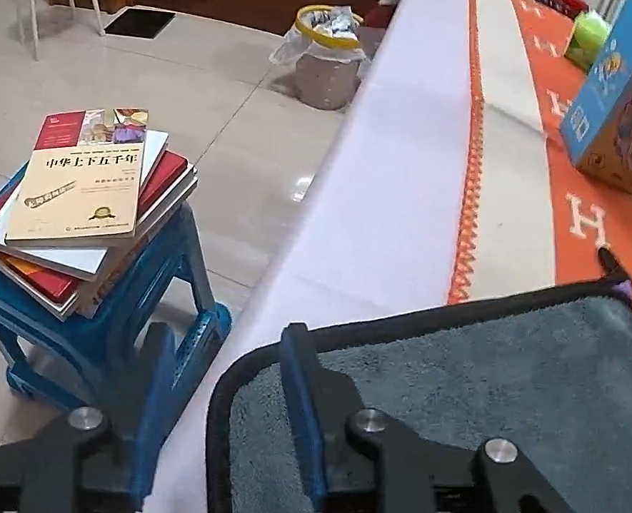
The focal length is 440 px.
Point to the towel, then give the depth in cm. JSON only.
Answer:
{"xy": [494, 422], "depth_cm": 19.0}

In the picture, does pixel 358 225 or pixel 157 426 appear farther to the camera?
pixel 358 225

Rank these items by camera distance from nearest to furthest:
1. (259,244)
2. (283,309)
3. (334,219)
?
1. (283,309)
2. (334,219)
3. (259,244)

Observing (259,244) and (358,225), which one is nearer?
(358,225)

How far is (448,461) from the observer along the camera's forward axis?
3.10 inches

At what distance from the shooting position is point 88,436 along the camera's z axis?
68 mm

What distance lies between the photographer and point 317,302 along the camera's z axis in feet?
0.726

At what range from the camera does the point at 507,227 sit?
0.922 ft

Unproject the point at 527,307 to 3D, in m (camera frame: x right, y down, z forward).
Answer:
(0.125, 0.031, 0.235)

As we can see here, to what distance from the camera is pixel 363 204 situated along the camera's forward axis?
266 millimetres

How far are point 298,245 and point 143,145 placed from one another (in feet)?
1.154

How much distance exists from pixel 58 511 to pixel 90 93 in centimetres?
167.8

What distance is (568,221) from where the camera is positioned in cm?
30.2

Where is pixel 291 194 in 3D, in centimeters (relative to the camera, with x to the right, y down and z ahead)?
(-7.0, -18.3, 129.1)

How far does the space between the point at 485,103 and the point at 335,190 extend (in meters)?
0.206

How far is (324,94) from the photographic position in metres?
1.467

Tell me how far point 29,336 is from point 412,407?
516 mm

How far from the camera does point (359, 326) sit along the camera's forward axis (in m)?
0.211
